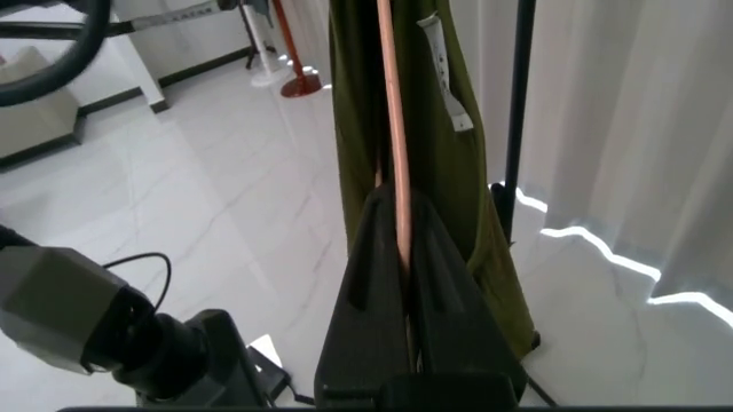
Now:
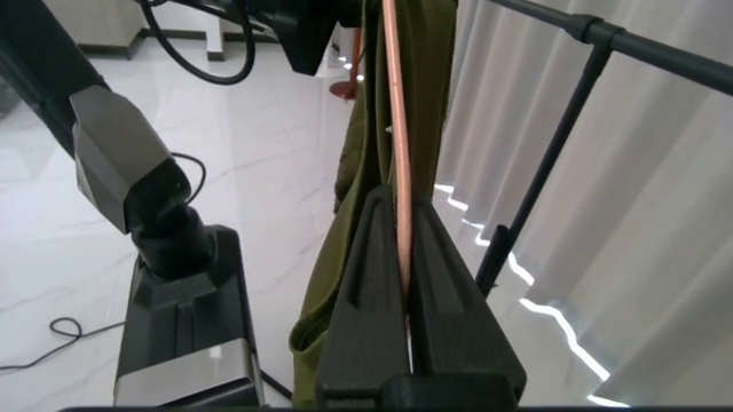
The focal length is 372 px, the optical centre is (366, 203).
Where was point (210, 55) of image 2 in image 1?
[154, 108]
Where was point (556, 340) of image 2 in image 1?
[590, 255]
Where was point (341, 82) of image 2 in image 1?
[290, 82]
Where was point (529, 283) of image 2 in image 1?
[544, 210]
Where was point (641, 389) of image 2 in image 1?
[696, 275]
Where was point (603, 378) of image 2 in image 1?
[654, 277]
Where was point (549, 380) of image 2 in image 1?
[599, 299]
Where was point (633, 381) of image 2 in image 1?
[686, 271]
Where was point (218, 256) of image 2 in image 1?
[213, 350]
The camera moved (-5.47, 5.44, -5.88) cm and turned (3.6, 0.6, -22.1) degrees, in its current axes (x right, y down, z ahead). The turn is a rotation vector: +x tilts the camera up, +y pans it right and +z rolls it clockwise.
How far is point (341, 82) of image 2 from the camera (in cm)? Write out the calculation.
Match in image 1: (290, 82)
Lens distortion: small
With the camera's turn undone = (290, 82) rotated by (-3.6, -0.6, 22.1) degrees = (333, 87)
Disparity in x = 333 − 341 = -8 px, too small to triangulate
Depth by eye ≈ 317.7 cm
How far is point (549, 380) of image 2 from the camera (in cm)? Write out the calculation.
Match in image 1: (599, 299)
Lens distortion: small
With the camera's turn undone = (599, 299) rotated by (-3.6, -0.6, 22.1) degrees = (541, 405)
Disparity in y = 405 − 380 = 25 px
Pixels from centre = 405 − 203 = 202 px
Depth = (focal length × move down − pixels from centre × move ahead) ÷ disparity = (372 × 5.44 − 202 × (-5.88)) ÷ 25 = (2023.68 − (-1187.76)) ÷ 25 = 3211.44 ÷ 25 = 128.5 cm
